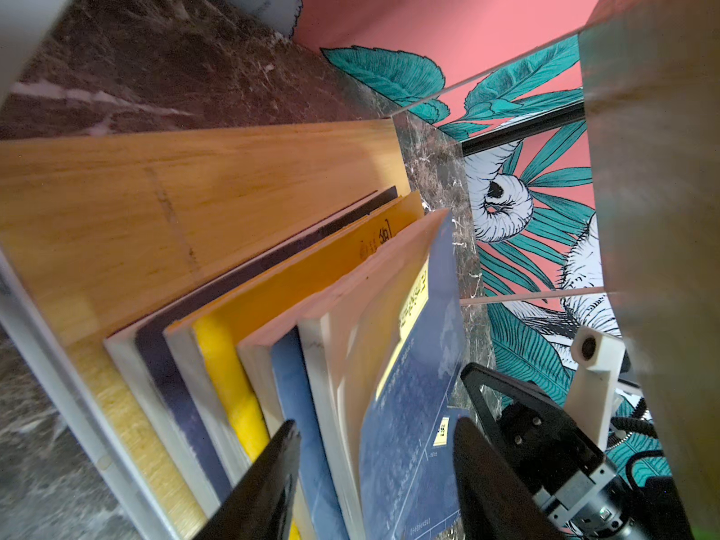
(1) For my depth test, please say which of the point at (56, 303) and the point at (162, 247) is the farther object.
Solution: point at (162, 247)
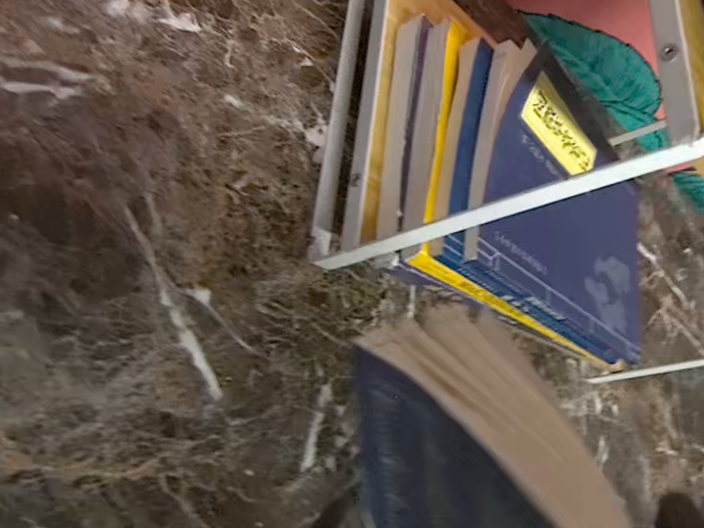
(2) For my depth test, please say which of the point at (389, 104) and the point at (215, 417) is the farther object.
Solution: point at (389, 104)
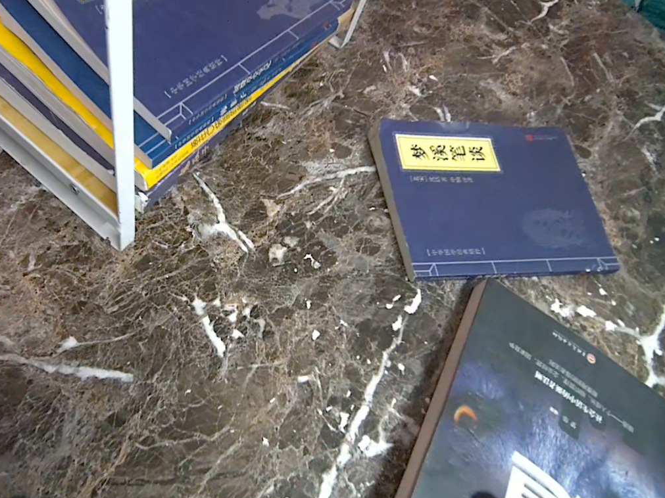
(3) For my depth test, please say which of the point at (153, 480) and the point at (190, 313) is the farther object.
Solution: point at (190, 313)
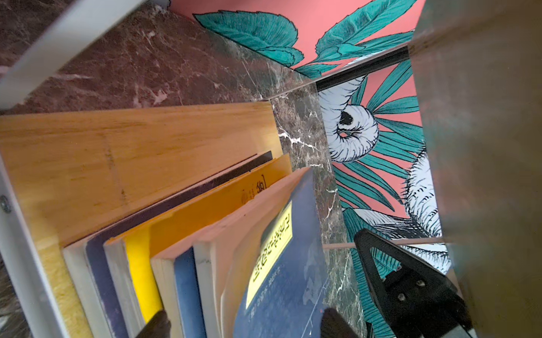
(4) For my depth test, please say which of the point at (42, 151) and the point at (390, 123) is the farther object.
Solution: point at (390, 123)
